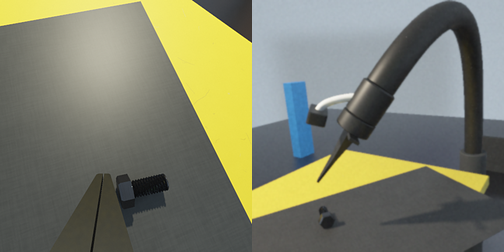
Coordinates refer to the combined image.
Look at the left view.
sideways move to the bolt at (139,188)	3.2 centimeters right
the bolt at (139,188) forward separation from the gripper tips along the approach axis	7.8 centimeters
